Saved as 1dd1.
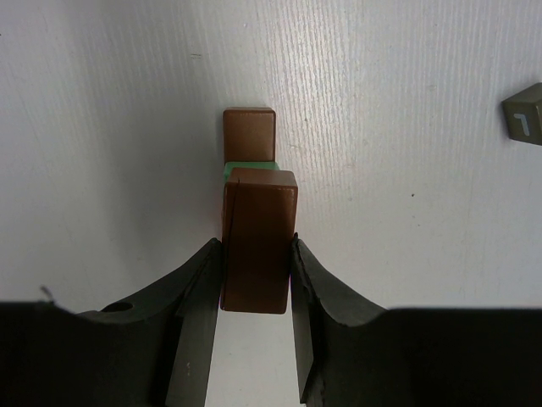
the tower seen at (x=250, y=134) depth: 18.8 centimetres
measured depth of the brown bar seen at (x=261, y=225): 13.3 centimetres
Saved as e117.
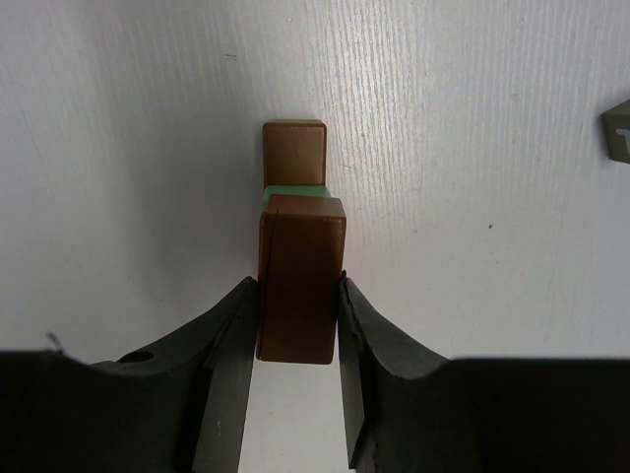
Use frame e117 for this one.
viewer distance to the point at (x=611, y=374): 3.3 centimetres
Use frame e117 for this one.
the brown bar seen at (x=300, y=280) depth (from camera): 13.6 centimetres
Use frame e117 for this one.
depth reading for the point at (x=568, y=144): 21.7 centimetres
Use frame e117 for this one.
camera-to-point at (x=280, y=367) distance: 25.9 centimetres
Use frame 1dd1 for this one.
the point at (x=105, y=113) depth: 20.6 centimetres
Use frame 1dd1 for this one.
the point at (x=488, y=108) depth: 22.2 centimetres
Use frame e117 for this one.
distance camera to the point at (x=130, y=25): 18.3 centimetres
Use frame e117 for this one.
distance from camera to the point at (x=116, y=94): 19.3 centimetres
